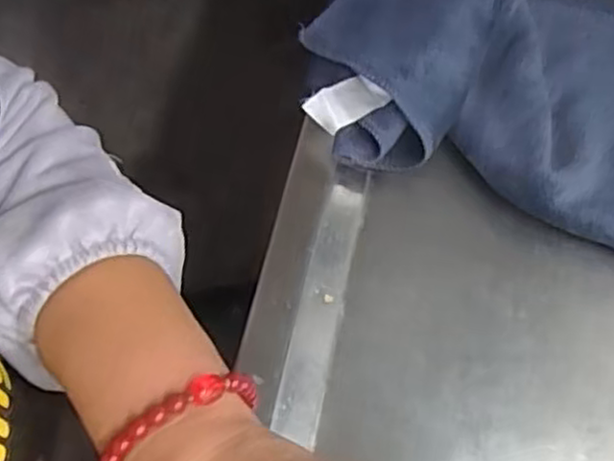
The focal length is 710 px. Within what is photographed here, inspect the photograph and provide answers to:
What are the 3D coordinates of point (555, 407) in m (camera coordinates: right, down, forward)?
(0.116, 0.081, 0.339)

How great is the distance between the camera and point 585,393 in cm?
34.1

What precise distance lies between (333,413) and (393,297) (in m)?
0.06

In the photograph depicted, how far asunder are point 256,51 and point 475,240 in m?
0.95

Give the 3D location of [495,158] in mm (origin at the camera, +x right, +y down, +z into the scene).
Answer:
(101, -39, 376)

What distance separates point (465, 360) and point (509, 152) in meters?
0.11

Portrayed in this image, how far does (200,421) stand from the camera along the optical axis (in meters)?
0.27

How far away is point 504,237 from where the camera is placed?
37.3cm

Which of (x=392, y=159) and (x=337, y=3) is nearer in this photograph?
(x=392, y=159)

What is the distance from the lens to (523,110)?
1.261 ft

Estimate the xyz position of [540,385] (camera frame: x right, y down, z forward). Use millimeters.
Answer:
(110, 72, 342)

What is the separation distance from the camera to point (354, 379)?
0.35 metres

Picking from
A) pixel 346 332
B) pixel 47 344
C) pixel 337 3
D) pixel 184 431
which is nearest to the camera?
pixel 184 431

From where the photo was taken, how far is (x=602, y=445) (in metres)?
0.33

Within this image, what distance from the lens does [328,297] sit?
1.197 ft

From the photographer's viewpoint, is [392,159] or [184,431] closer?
[184,431]

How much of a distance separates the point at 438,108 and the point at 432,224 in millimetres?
62

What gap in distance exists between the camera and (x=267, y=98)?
48.37 inches

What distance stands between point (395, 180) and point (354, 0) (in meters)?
0.12

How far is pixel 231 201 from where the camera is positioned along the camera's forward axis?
1180 mm

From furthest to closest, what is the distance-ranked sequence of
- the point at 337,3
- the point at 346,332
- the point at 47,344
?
the point at 337,3
the point at 346,332
the point at 47,344

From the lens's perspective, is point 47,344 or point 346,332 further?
point 346,332

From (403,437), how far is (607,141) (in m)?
0.20
